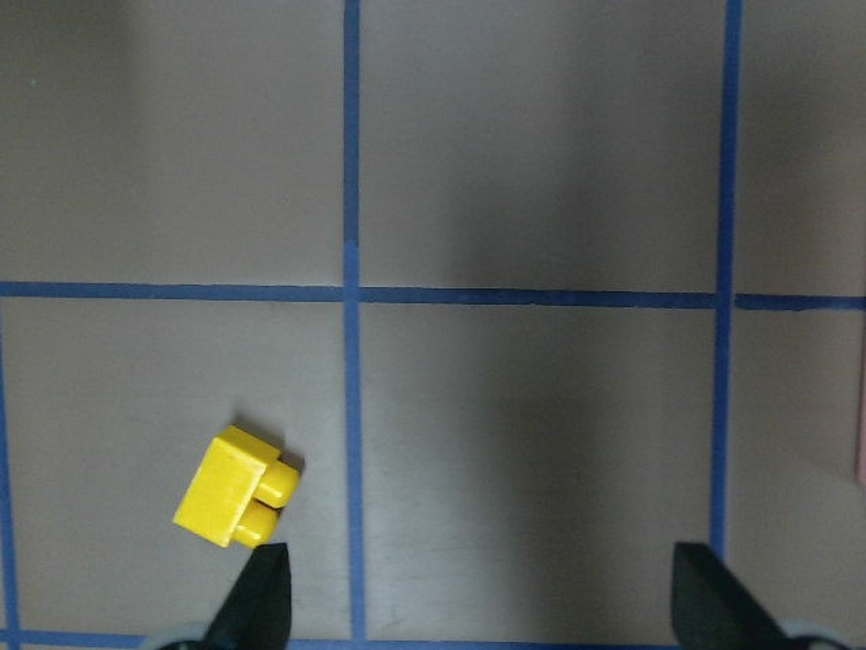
Input: Say whether the yellow plastic brick at (x=238, y=488) is left of the gripper.
Output: yes
Input: How far to go forward till I'm level with the yellow plastic brick at (x=238, y=488)? Use a full sentence.
Output: The forward offset of the yellow plastic brick at (x=238, y=488) from the gripper's fingertips along the approach axis is 0.220 meters.
